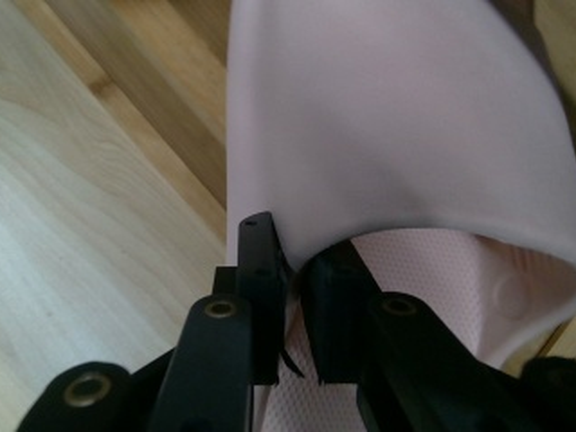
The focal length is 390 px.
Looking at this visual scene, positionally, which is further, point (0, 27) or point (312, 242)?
point (0, 27)

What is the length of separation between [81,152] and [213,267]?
147mm

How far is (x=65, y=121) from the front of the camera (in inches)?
12.34

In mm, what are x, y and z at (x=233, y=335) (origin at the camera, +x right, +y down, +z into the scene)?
(-9, 20, 63)

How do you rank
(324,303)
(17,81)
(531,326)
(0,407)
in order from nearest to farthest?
1. (324,303)
2. (531,326)
3. (0,407)
4. (17,81)

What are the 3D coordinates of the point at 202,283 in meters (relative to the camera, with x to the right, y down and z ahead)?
(-0.073, 0.057, 0.329)

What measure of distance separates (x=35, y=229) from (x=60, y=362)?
10.7cm

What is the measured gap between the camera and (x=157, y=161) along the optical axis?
0.327m

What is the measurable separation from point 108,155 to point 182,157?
0.062 metres

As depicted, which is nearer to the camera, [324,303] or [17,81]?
[324,303]

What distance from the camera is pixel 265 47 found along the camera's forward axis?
137 millimetres

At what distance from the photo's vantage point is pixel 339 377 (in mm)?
81

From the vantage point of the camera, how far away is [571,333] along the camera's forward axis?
194 millimetres

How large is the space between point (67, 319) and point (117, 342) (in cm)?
4.4

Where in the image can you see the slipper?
(396, 135)

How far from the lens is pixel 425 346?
0.207ft

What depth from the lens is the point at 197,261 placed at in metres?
0.330

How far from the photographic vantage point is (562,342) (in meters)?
0.192
